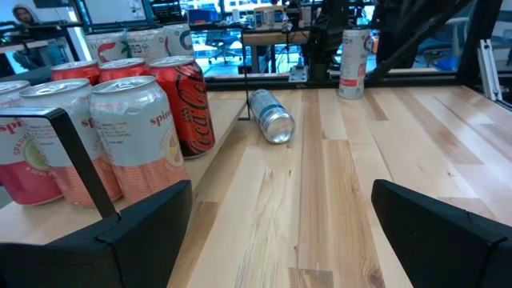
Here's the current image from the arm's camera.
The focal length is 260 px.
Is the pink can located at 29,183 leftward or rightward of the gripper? Left
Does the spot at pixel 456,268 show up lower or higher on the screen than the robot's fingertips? Lower
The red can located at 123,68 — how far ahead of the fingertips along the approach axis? ~0.213 m
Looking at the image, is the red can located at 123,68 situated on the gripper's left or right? Left
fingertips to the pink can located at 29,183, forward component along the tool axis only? ~0.138 m
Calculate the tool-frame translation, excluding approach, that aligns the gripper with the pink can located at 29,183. Left by 0.247 m, down by 0.070 m
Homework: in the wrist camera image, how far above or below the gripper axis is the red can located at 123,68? Up by 0.040 m
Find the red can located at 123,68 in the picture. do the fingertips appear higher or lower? Lower
